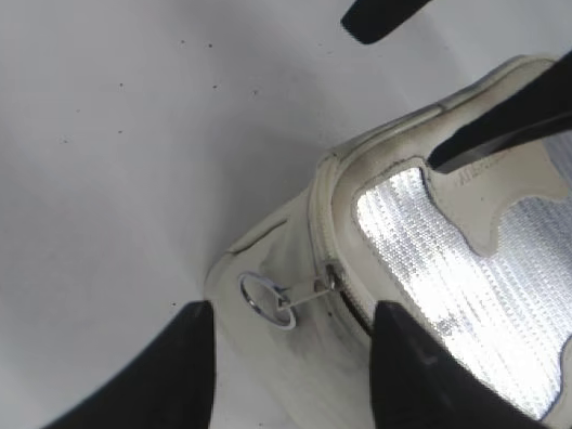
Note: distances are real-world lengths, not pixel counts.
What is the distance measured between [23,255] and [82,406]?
8.61 inches

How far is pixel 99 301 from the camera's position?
0.280 m

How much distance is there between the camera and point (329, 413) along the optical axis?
249mm

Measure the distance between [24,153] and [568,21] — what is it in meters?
0.537

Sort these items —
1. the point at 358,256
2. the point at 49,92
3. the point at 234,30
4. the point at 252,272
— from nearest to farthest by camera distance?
1. the point at 358,256
2. the point at 252,272
3. the point at 49,92
4. the point at 234,30

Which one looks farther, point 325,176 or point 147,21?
point 147,21

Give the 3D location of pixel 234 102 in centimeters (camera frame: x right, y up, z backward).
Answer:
(-3.4, 7.5, -35.2)

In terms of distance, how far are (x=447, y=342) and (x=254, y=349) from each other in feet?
0.373

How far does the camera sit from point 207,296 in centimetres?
29.7

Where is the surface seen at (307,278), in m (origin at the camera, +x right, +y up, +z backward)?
(0.008, -0.023, -0.193)

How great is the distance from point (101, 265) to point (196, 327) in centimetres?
20.1

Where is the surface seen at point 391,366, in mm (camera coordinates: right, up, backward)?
(20, -29, -102)

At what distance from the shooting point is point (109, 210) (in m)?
0.296

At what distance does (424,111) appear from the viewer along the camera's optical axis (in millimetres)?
214

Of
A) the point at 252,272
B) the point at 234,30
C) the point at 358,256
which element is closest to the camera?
the point at 358,256

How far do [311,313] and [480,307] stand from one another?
6.5 cm

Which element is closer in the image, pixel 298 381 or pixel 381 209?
pixel 381 209

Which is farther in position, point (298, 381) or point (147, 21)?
point (147, 21)

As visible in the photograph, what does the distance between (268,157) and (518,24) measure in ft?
1.061

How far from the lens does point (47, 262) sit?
275 millimetres

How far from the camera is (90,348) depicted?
27.2 cm

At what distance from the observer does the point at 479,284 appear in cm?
20.9

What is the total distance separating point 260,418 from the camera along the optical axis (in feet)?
0.976
